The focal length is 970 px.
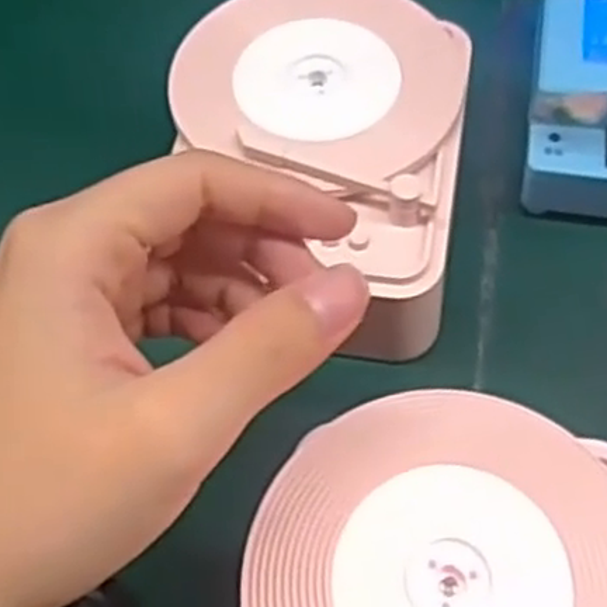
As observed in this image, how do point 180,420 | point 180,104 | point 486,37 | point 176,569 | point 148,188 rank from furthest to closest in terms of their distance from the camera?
point 486,37, point 180,104, point 176,569, point 148,188, point 180,420

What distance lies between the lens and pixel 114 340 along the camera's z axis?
0.210m

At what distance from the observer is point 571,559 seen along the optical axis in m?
0.247

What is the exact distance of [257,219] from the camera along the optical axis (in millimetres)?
234

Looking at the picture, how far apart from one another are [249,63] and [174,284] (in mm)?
113

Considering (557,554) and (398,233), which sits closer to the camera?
(557,554)

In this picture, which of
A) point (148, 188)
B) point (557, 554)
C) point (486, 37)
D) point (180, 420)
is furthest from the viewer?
point (486, 37)

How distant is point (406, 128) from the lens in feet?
1.056

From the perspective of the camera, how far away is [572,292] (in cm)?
34.2

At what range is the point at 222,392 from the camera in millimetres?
201

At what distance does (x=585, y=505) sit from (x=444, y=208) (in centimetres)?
10.6

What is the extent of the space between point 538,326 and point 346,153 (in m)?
0.092

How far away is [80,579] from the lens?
7.84 inches

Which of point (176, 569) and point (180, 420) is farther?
point (176, 569)

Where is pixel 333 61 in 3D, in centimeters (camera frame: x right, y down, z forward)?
(1.1, -8.6, 34.2)

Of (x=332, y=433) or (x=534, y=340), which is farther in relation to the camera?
(x=534, y=340)

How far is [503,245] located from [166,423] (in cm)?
19.3

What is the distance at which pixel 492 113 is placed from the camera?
389 millimetres

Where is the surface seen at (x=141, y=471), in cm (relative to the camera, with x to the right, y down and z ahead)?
(-3.1, 3.2, 19.4)

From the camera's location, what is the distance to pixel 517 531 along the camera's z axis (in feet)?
0.824

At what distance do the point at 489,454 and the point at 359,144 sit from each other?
11.4 centimetres

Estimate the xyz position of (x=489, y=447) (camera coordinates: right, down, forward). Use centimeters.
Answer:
(5.0, 3.8, 26.0)
